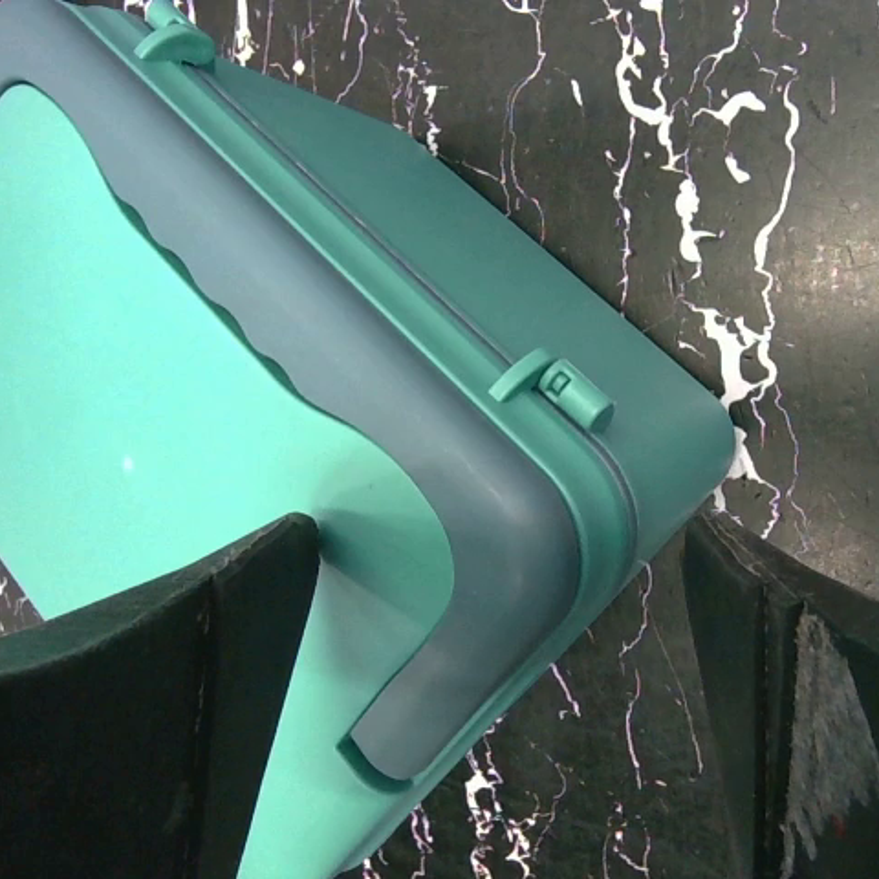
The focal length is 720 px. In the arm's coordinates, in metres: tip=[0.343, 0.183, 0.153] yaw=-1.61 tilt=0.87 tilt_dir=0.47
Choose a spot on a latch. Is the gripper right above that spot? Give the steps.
Latch: at (544, 374)
Where the gripper would land: (500, 527)
Offset right in the picture ≈ 0.006 m
Offset up in the picture ≈ 0.031 m
Picture right, in the arm's axes = (cos(yaw), sin(yaw)) = (cos(-1.61), sin(-1.61)) = (-0.039, -0.999)
Picture up, in the arm's axes = (-sin(yaw), cos(yaw)) = (0.999, -0.039)
Move = offset right × picture right + offset up × picture up = 0.006 × (-0.039, -0.999) + 0.031 × (0.999, -0.039) = (0.031, -0.007) m
Goal = tip + move = (0.343, 0.183) + (0.031, -0.007) = (0.374, 0.176) m
Length of the move = √(0.031² + (-0.007)²) = 0.032 m
Lined up (within 0.02 m)? 0.032 ≥ 0.02, so no
